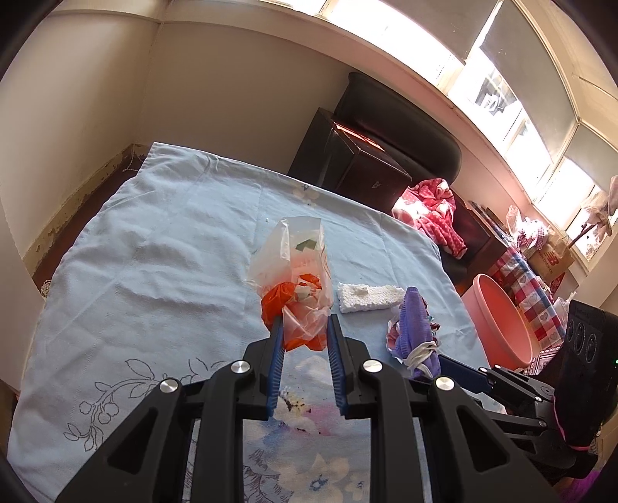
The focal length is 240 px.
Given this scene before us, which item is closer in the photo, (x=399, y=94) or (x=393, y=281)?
(x=393, y=281)

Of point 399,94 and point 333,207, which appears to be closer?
point 333,207

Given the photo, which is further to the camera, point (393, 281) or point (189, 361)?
point (393, 281)

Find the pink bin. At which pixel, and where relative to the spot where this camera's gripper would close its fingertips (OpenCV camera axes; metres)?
(502, 321), offset (0.471, 0.105, 0.287)

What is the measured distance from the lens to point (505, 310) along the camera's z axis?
1.363ft

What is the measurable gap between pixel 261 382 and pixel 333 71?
1.26 m

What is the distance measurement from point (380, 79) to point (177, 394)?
4.384 ft

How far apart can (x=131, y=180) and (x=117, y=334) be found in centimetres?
19.2

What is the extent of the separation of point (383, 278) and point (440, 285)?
139 mm

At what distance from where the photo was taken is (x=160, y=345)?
138 millimetres

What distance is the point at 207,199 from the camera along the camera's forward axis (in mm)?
267

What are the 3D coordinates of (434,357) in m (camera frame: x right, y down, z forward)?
(0.099, 0.073, 0.156)

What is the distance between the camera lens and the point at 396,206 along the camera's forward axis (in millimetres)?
724

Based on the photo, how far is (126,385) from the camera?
4.15 inches

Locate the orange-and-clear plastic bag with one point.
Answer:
(297,286)

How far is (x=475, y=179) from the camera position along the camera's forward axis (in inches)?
54.68

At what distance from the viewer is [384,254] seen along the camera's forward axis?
0.35 m

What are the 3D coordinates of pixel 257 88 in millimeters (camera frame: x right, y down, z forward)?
(-239, -846, 909)

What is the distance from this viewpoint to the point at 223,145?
1127 mm
